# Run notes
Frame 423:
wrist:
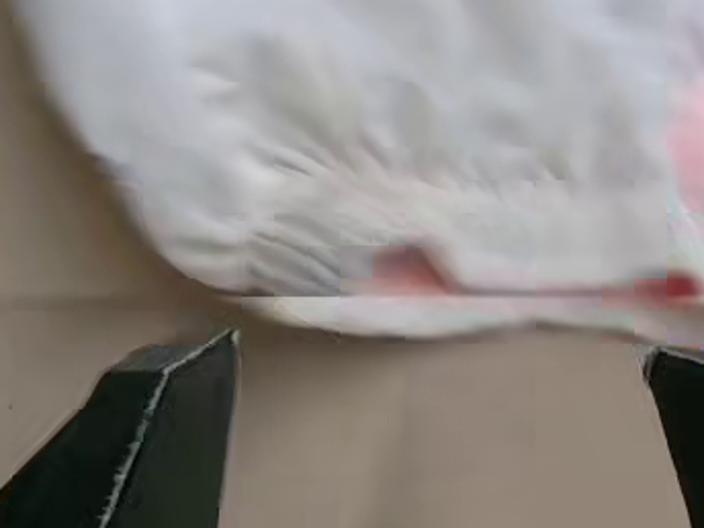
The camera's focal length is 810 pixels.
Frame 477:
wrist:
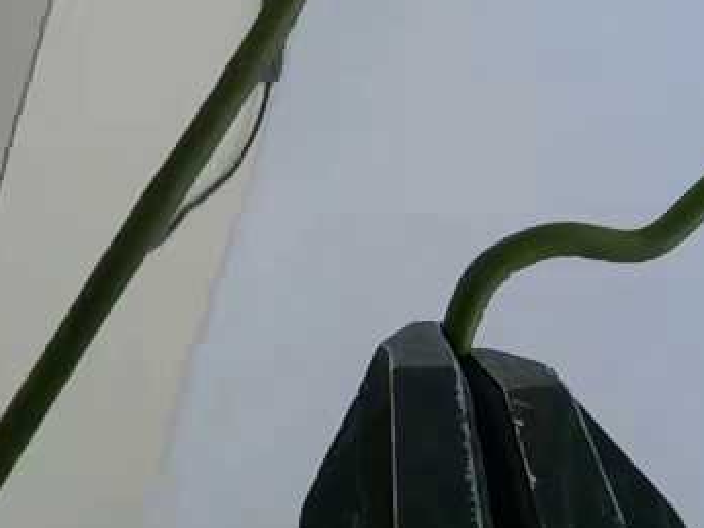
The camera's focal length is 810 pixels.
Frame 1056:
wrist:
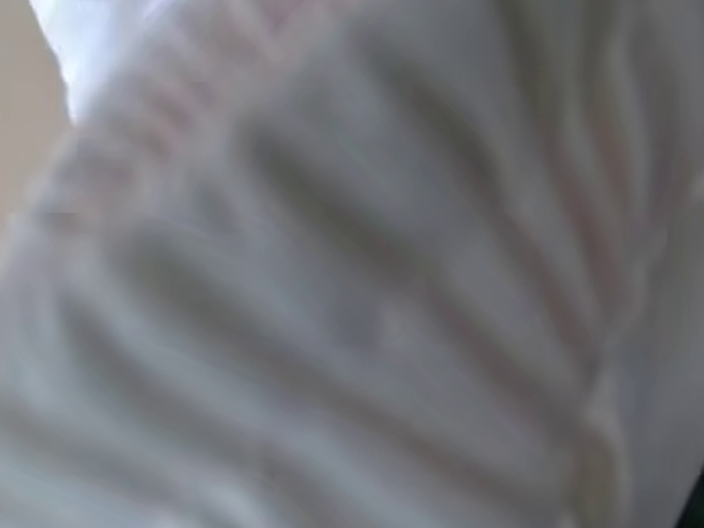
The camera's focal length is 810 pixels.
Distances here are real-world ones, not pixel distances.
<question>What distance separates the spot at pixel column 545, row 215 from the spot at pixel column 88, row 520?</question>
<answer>5.6 cm</answer>
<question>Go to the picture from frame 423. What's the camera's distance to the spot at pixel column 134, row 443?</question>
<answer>6.6 cm</answer>
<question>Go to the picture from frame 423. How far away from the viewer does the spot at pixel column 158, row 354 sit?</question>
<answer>8.4 cm</answer>
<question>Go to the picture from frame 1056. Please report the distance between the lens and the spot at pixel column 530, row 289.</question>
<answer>8.5 cm</answer>
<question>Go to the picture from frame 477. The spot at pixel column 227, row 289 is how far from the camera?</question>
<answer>69.1 cm</answer>
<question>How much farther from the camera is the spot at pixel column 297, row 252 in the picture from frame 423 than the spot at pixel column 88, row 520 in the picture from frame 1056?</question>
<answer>6.7 cm</answer>
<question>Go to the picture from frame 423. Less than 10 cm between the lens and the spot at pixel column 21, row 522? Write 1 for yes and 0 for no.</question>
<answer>1</answer>
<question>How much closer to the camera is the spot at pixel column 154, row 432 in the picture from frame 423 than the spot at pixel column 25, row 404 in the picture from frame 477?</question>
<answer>3.8 cm</answer>
